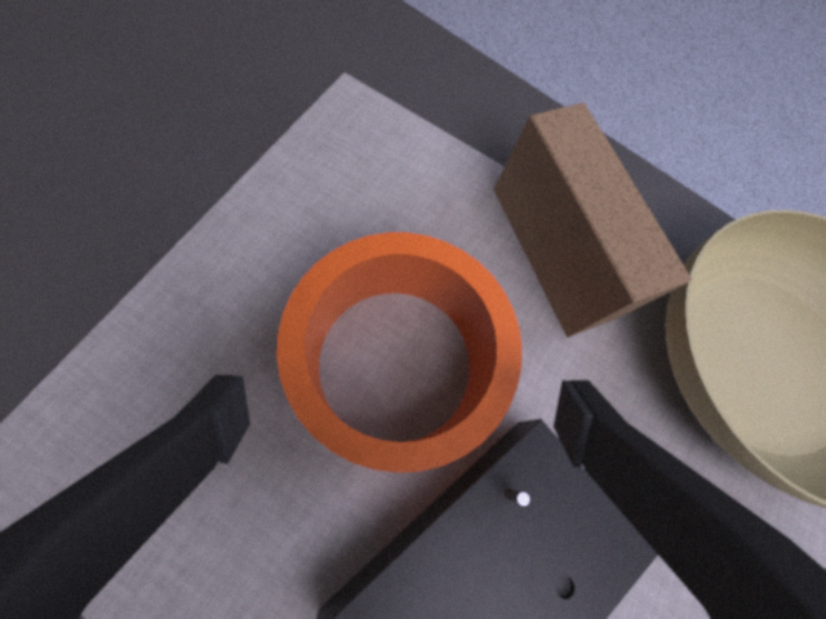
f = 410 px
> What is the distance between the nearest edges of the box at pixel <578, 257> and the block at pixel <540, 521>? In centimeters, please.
5.3 cm
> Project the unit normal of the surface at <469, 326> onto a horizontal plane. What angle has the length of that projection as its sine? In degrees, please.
90°
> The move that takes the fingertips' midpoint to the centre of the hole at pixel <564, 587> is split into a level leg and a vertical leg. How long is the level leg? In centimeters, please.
9.3 cm
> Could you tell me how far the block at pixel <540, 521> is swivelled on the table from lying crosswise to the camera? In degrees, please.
39°
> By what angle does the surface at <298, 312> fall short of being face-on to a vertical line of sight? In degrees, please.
0°
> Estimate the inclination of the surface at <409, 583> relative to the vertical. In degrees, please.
90°
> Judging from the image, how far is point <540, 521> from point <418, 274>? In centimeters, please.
11.6 cm
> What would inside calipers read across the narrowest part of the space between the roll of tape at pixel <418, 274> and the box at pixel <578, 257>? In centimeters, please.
4.3 cm
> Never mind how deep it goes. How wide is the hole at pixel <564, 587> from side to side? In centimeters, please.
0.8 cm
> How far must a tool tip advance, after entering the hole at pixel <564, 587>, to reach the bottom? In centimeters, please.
0.3 cm
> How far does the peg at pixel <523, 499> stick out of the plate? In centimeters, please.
1.6 cm
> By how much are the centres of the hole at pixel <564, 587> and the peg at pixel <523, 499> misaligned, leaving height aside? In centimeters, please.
3.8 cm
